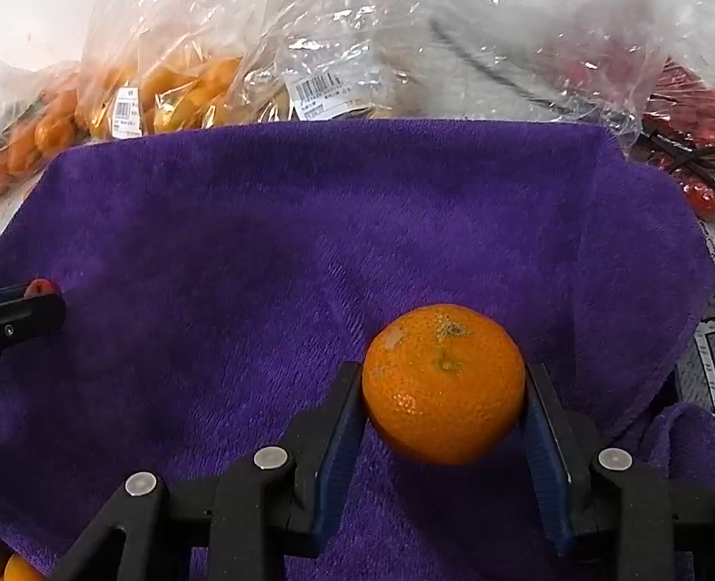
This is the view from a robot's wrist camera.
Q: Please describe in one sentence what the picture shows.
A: The picture shows an orange citrus fruit between the jaws of a black and blue gripper above a purple cloth, with clear plastic bags, some containing orange-coloured produce, in the background.
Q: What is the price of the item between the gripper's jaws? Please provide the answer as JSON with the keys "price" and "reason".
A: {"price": null, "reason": "The price of the item cannot be determined from the photo."}
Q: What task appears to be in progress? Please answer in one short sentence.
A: A gripper appears to be picking up or holding a piece of citrus fruit.
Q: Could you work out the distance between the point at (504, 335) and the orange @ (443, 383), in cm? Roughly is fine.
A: 2
